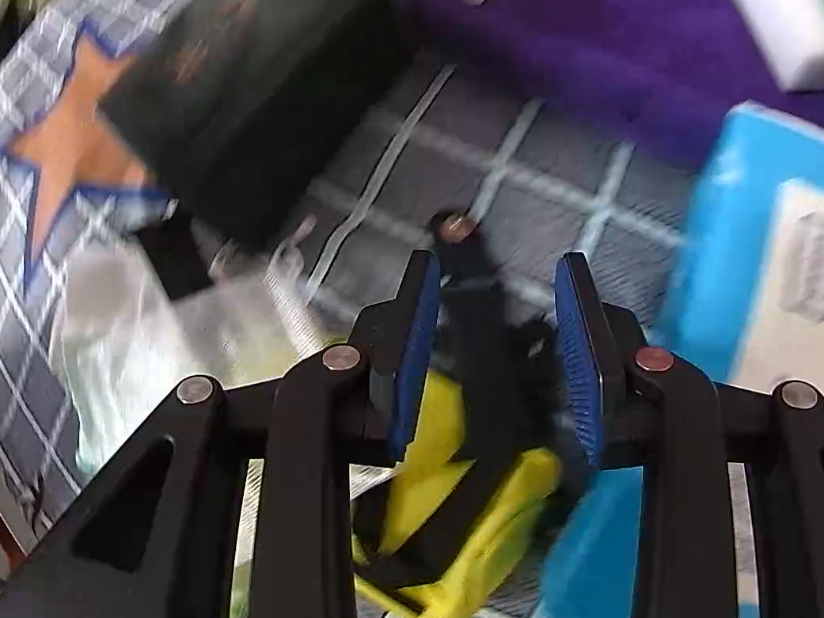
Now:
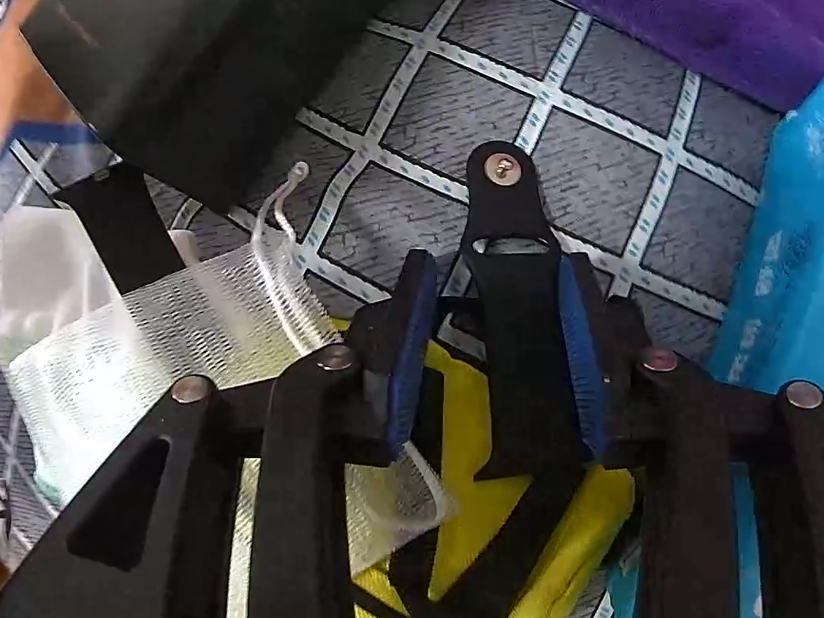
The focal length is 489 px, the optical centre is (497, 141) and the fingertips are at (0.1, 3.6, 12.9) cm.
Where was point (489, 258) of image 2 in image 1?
[454, 290]
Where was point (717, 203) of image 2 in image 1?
[641, 247]
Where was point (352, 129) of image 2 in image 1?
[352, 192]
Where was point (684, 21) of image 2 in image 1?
[602, 105]
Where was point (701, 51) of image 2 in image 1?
[624, 124]
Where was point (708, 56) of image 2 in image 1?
[631, 128]
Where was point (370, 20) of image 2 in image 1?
[369, 106]
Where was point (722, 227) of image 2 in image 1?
[646, 266]
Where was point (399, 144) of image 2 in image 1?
[386, 205]
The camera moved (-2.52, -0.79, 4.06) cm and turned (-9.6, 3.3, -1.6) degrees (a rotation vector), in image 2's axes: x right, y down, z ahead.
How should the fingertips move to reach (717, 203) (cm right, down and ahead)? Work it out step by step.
Match in image 1: (641, 247)
Lens distortion: too large to triangulate
Depth ~ 14.0 cm
Right of the camera ~ 6.8 cm
Down from the camera ~ 1.9 cm
Offset = (right, down, depth) - fingertips = (6.8, 1.9, 14.0) - (0.1, 3.6, 12.9) = (6.7, -1.7, 1.1) cm
Is that point where the fingertips would close? no
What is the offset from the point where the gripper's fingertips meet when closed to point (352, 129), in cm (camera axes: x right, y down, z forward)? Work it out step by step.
Match in image 1: (352, 192)
Lens distortion: too large to triangulate
Depth ~ 14.5 cm
Right of the camera = (x - centre x) * depth / focal length = (352 - 497) * 14.5 / 489 = -4.3 cm
Down from the camera = (y - centre y) * depth / focal length = (129 - 141) * 14.5 / 489 = -0.4 cm
Offset = (right, down, depth) - fingertips = (-4.3, -0.4, 14.5) - (0.1, 3.6, 12.9) = (-4.4, -4.0, 1.6) cm
Is that point where the fingertips would close? no
